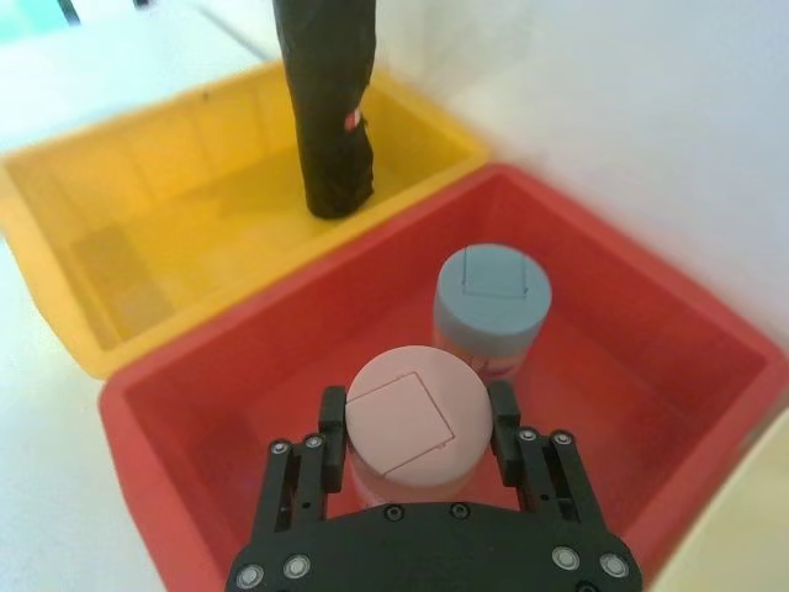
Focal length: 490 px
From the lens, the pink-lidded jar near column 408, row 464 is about 0.153 m away.
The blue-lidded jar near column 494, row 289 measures 0.048 m across.
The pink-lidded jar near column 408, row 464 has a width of 0.047 m.
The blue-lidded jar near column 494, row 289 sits 0.210 m from the camera.
